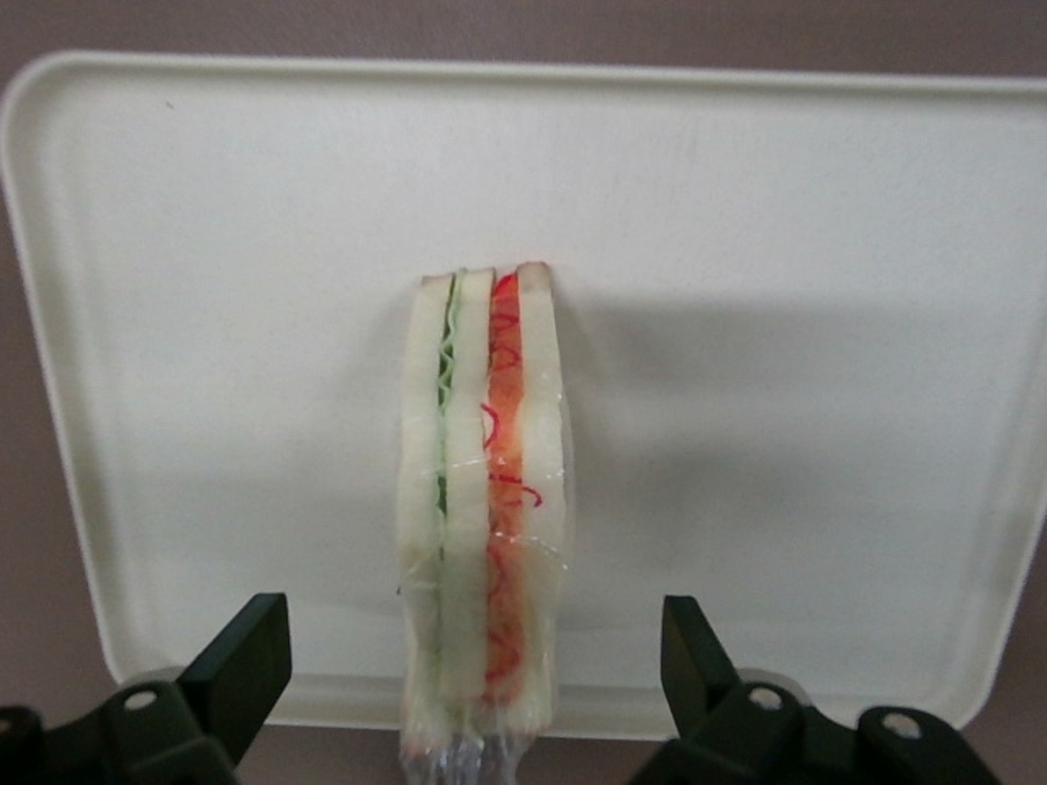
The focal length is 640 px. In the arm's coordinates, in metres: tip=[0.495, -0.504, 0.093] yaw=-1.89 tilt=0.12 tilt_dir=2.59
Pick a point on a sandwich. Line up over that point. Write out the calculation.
Sandwich: pixel (485, 509)
Spot straight below the gripper: (480, 604)
Gap right in the image ≈ 0.002 m
Gap up in the image ≈ 0.024 m
Image right, in the arm's axes = (cos(yaw), sin(yaw)) = (cos(-1.89), sin(-1.89)) = (-0.314, -0.949)
Image up, in the arm's axes = (-sin(yaw), cos(yaw)) = (0.949, -0.314)
Move = gap right × image right + gap up × image up = 0.002 × (-0.314, -0.949) + 0.024 × (0.949, -0.314) = (0.022, -0.009) m
New position = tip + move = (0.495, -0.504) + (0.022, -0.009) = (0.517, -0.513) m
Length of the move = √(0.022² + (-0.009)²) = 0.024 m
Lined up already (within 0.02 m)? 0.024 ≥ 0.02, so no
